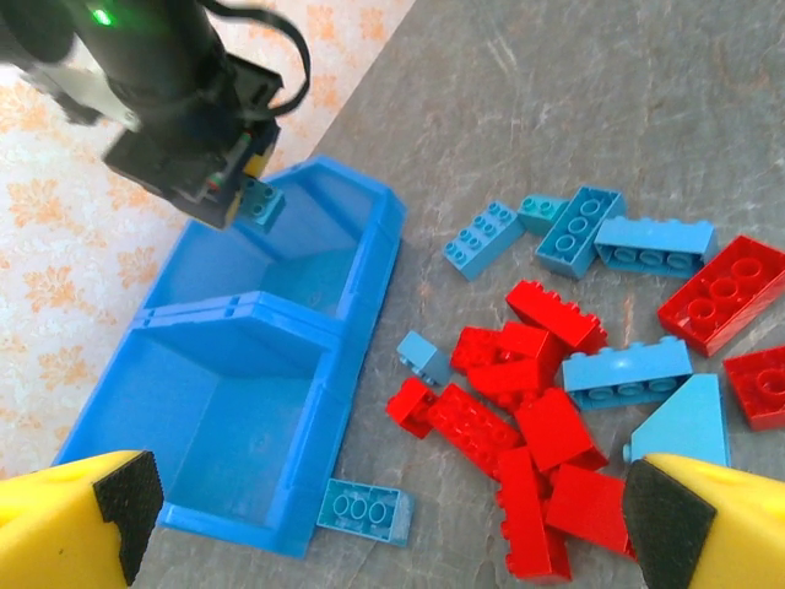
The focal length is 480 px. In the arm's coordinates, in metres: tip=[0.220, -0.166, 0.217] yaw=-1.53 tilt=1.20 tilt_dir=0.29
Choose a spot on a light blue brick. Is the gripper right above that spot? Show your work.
Light blue brick: pixel (566, 252)
Where the gripper would land: below the picture
Offset right in the picture ≈ 0.020 m
Offset up in the picture ≈ 0.200 m
Picture right, in the arm's axes = (cos(yaw), sin(yaw)) = (cos(-1.53), sin(-1.53)) = (0.041, -0.999)
Picture up, in the arm's axes = (-sin(yaw), cos(yaw)) = (0.999, 0.041)
Move = offset right × picture right + offset up × picture up = 0.020 × (0.041, -0.999) + 0.200 × (0.999, 0.041) = (0.201, -0.012) m
New position = tip + move = (0.220, -0.166) + (0.201, -0.012) = (0.421, -0.178) m
Distance to move = √(0.201² + (-0.012)²) = 0.201 m
Lined up (within 0.02 m)? 0.201 ≥ 0.02, so no
